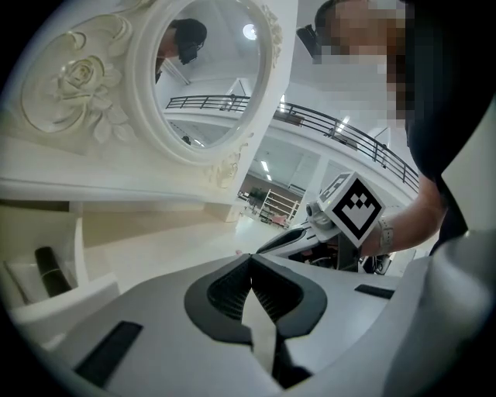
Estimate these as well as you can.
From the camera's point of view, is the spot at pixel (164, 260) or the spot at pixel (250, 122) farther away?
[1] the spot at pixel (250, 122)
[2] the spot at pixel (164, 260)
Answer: 1
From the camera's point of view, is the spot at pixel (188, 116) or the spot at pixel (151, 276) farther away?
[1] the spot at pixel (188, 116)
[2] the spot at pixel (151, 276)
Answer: 1
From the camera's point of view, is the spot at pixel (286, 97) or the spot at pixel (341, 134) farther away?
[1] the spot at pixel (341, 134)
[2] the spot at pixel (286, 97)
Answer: 2
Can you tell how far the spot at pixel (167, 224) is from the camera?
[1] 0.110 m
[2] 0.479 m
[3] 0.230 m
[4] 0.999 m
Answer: 3
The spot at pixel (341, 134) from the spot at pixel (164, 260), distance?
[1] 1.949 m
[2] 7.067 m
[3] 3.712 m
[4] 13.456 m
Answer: 3
